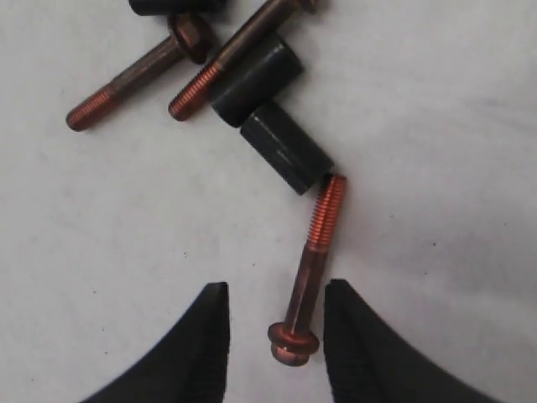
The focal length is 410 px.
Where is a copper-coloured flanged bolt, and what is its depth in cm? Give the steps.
Position in the image: (306, 269)
Edge pixels: (288, 365), (318, 195)
Size in the image = sqrt((318 - 288)^2 + (365 - 195)^2) = 173 px
Real size ≈ 6.5 cm
Distance = focal length * real size / size in the image = 410 * 6.5 / 173 = 15.4 cm
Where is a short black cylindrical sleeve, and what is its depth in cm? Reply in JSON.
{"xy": [287, 157], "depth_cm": 14.6}
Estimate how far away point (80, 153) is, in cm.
18.6
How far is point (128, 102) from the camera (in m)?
0.18
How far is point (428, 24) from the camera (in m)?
0.15
